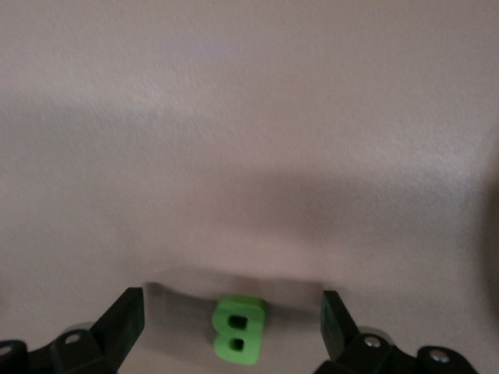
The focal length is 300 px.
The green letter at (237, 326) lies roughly 17 mm from the fingertips.
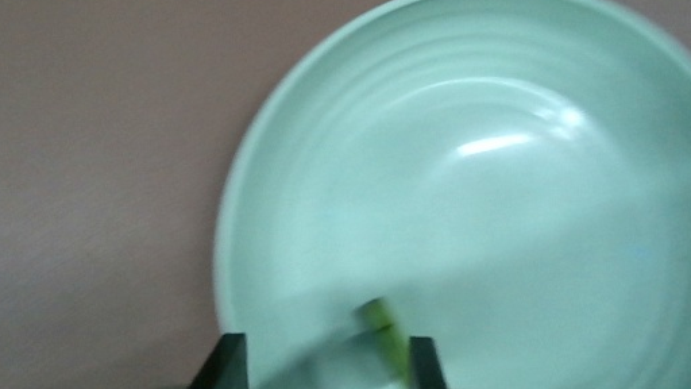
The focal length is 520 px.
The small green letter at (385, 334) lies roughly 39 mm from the fingertips.
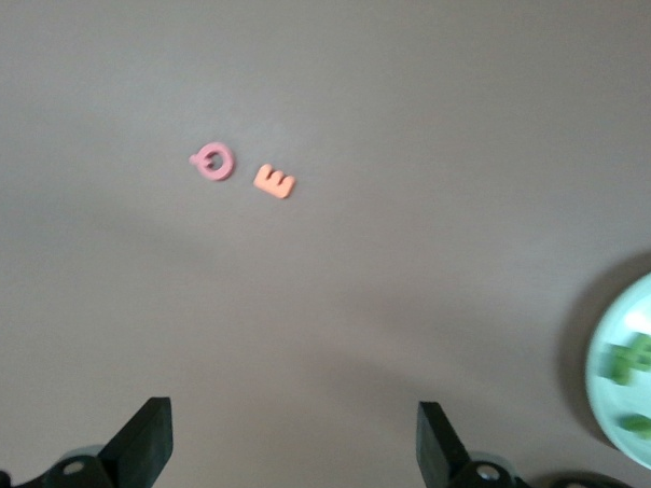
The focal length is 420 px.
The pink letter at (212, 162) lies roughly 286 mm from the fingertips.
